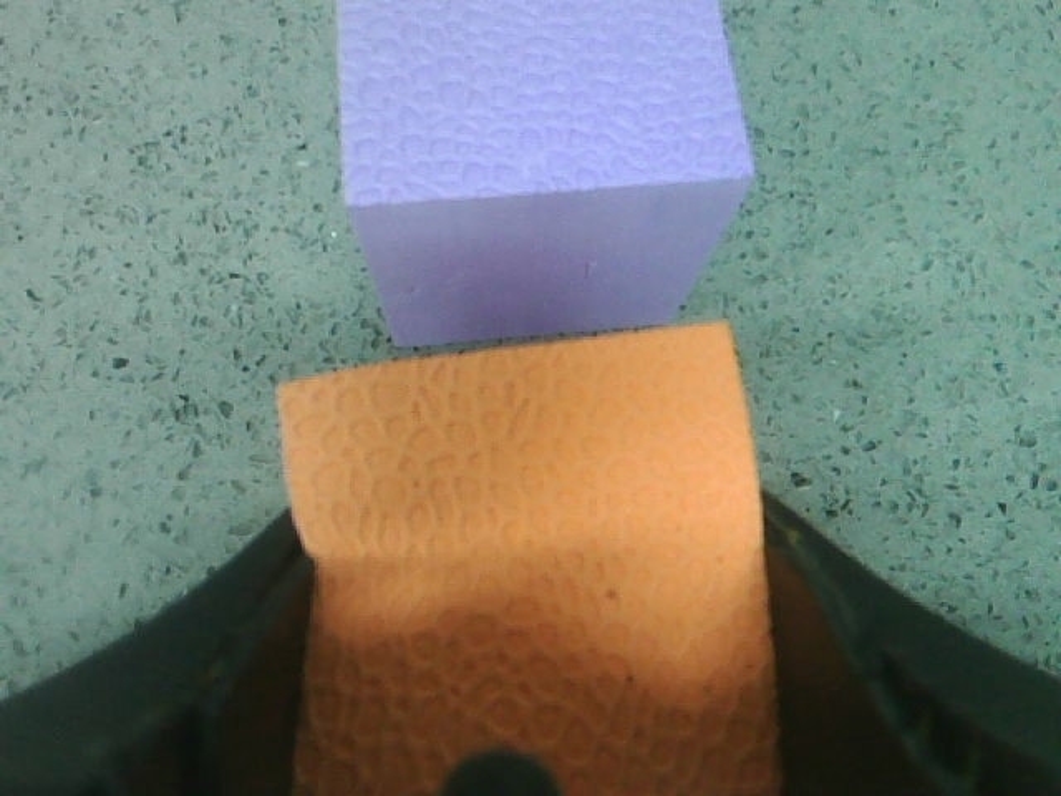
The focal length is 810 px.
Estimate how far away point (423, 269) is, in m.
0.14
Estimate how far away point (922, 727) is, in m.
0.07
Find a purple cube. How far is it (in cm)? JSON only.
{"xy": [547, 153], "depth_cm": 12.0}
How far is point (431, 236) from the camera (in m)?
0.13
